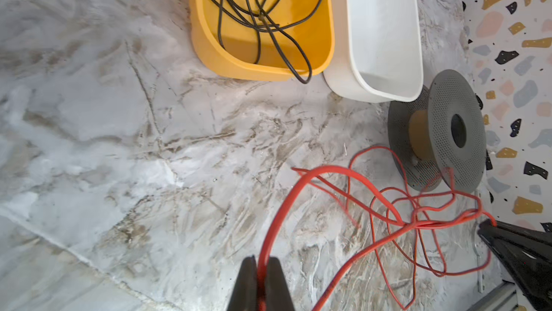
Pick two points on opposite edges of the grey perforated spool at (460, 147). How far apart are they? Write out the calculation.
Real size ≈ 19.4 cm
Opposite edges: (443, 71), (470, 191)
Size in the image = √((470 - 443)² + (191 - 71)²) = 123 px
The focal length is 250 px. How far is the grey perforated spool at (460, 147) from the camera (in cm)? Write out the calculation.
Distance from the camera = focal length · real size / size in the image = 250 · 19.4 / 123 = 39.4 cm
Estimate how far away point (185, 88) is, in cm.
26.6
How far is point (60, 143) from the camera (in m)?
0.208
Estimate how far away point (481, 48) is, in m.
0.679
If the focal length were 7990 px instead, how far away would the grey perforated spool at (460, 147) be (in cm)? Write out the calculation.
Distance from the camera = focal length · real size / size in the image = 7990 · 19.4 / 123 = 1260.2 cm
